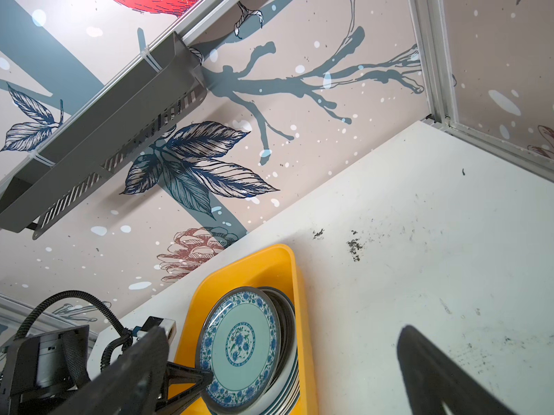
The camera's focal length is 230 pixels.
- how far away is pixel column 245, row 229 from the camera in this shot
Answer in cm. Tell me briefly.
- Pixel column 245, row 229 is at a depth of 67.1 cm.
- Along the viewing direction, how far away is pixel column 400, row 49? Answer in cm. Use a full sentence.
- The distance between the camera and pixel column 400, row 49 comes out to 48.3 cm.
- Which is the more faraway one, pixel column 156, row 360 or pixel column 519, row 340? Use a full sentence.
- In terms of distance to the camera, between pixel column 156, row 360 and pixel column 519, row 340 the larger belongs to pixel column 519, row 340.
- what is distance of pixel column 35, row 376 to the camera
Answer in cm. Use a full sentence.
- From the viewpoint of this photo, pixel column 35, row 376 is 27.1 cm away.
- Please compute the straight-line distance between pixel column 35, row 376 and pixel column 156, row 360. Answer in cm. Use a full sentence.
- As the crow flies, pixel column 35, row 376 to pixel column 156, row 360 is 31.6 cm.
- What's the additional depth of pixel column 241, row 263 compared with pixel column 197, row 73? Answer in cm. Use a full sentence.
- The distance from the camera to pixel column 241, row 263 minus the distance to pixel column 197, row 73 comes out to 11.8 cm.
